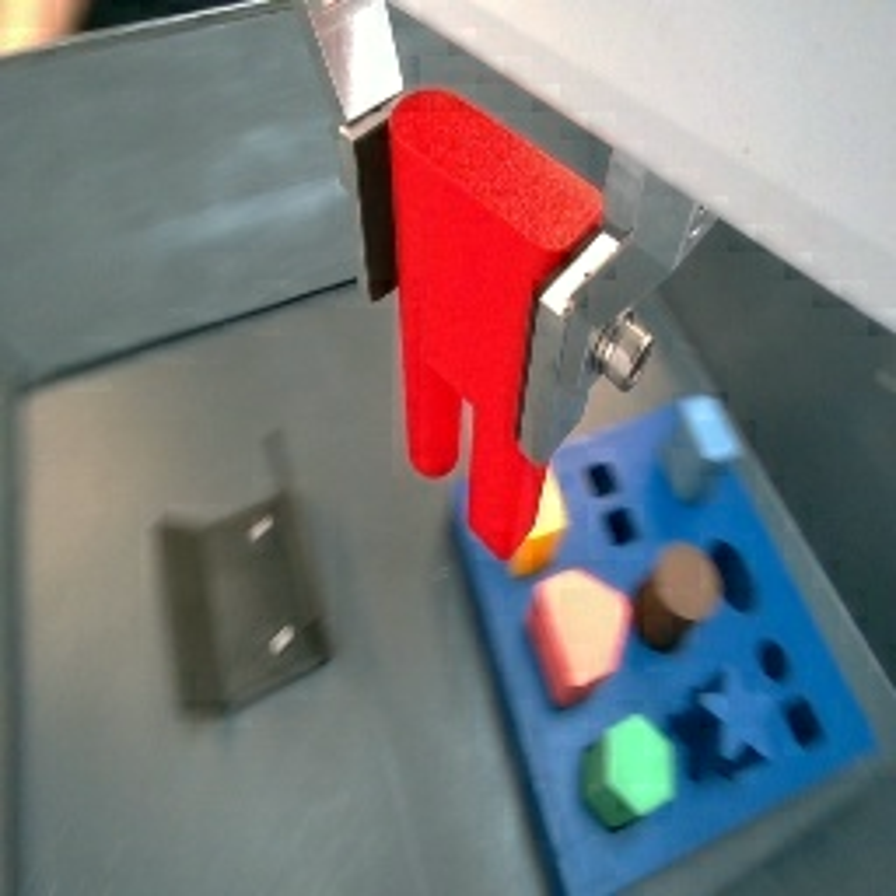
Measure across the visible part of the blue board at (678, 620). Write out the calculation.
True size ≈ 23.1 cm
Edges: (505, 707), (784, 567)
Size in the image = √((784 − 505)² + (707 − 567)²) = 312 px
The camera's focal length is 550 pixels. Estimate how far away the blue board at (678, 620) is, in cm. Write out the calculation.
Depth = focal length × true size / size in the image = 550 × 23.1 / 312 = 40.7 cm
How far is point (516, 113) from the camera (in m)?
0.607
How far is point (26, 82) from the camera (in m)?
0.463
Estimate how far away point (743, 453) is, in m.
0.511
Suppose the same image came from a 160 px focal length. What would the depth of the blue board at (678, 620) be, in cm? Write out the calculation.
Depth = focal length × true size / size in the image = 160 × 23.1 / 312 = 11.8 cm
